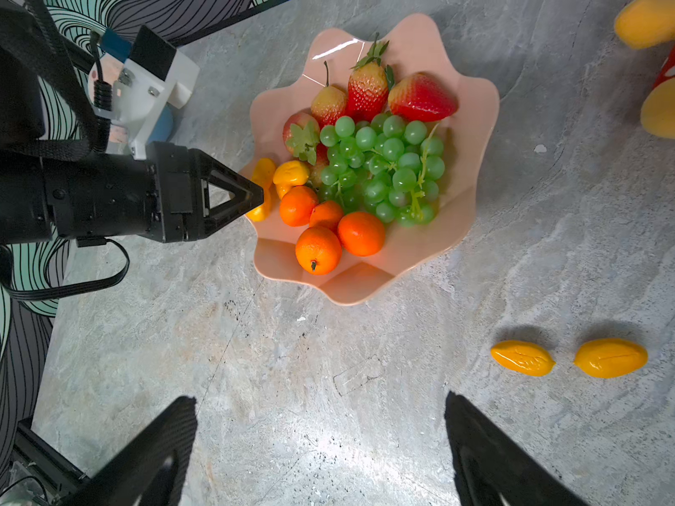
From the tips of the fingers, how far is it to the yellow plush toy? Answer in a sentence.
The gap between the jaw tips and the yellow plush toy is about 32.0 centimeters.
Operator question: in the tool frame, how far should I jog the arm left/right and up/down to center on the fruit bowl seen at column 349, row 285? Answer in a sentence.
Aligning the claw with the fruit bowl seen at column 349, row 285 in the tool frame takes 3.0 centimeters to the right and 4.9 centimeters down.
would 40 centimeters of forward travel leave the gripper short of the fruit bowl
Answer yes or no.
No
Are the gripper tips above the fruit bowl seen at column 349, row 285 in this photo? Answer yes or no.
No.
